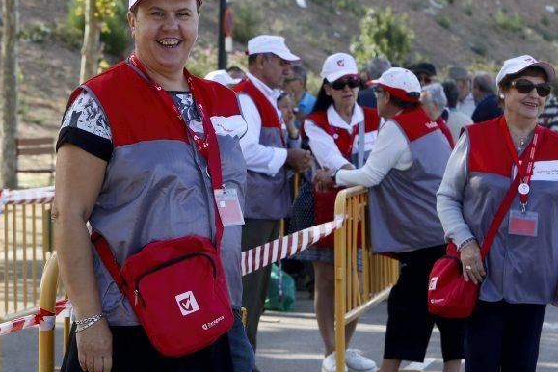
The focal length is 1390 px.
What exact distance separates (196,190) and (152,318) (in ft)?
1.38

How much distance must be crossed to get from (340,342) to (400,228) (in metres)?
0.97

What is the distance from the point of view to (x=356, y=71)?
883 centimetres

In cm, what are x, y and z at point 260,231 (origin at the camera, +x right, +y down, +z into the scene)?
(-11, 28, 840)

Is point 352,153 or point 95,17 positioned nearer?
point 352,153

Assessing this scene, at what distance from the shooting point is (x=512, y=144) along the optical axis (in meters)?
6.25

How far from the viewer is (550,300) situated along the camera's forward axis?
6158mm

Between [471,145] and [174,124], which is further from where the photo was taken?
[471,145]

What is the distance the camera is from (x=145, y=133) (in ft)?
14.0

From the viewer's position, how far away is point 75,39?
39100mm

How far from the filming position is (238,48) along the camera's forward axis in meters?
44.7

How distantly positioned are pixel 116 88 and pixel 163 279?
0.62m

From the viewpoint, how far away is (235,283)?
14.9 ft

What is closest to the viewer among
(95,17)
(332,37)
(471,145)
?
(471,145)

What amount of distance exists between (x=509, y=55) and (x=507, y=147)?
179 feet

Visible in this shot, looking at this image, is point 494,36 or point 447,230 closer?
point 447,230

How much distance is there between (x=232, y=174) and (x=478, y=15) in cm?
6049

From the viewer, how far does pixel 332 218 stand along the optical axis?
8821mm

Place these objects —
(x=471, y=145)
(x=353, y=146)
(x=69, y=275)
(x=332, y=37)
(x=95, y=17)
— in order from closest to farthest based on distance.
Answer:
(x=69, y=275)
(x=471, y=145)
(x=353, y=146)
(x=95, y=17)
(x=332, y=37)

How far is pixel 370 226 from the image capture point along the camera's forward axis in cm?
830

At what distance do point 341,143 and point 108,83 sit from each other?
15.7 ft

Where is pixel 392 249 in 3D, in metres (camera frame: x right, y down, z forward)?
(0.67, 0.37, 8.18)

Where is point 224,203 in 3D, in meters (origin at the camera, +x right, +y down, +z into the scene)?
(-0.17, 0.06, 4.38)
